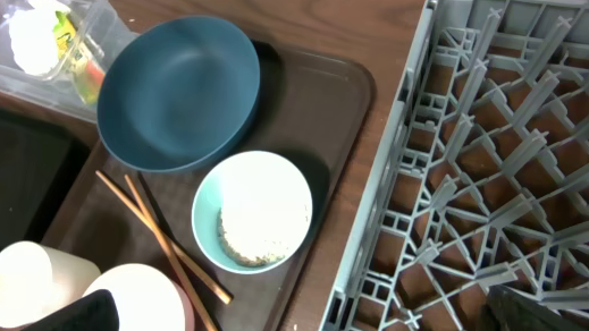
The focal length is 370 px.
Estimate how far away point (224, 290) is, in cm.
37.9
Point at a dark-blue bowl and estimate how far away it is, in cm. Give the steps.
Pixel: (178, 94)
Opposite edges: (178, 19), (178, 169)
Apparent size = 169 - 19 = 150 px
Real size ≈ 18.6 cm
Depth = focal length × real size / apparent size = 370 × 18.6 / 150 = 45.9 cm
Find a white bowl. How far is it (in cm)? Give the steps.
Pixel: (257, 180)
Opposite edges: (207, 257), (296, 168)
Apparent size = √((296 - 207)² + (257 - 168)²) = 126 px
Real size ≈ 12.1 cm
Depth = focal length × real size / apparent size = 370 × 12.1 / 126 = 35.5 cm
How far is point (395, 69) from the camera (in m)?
0.42
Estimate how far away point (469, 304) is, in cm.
32.5
